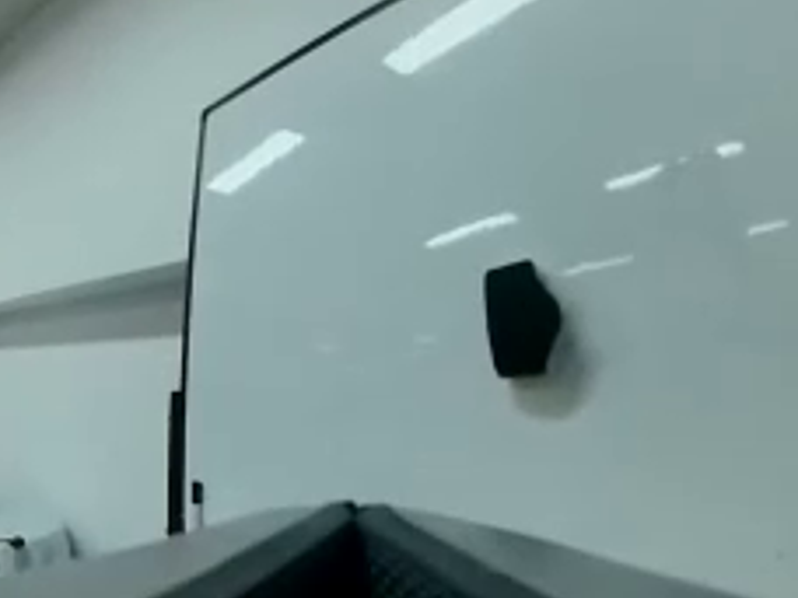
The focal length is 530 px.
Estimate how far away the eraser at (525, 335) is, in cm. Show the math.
Physical size ≈ 11.1 cm
Edge pixels: (518, 264), (530, 379)
Apparent size = √((530 − 518)² + (379 − 264)²) = 116 px
Depth = focal length × physical size ÷ apparent size = 530 × 11.1 ÷ 116 = 50.7 cm
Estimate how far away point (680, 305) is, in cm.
43.2
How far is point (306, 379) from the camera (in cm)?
71.5
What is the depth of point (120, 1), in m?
1.904
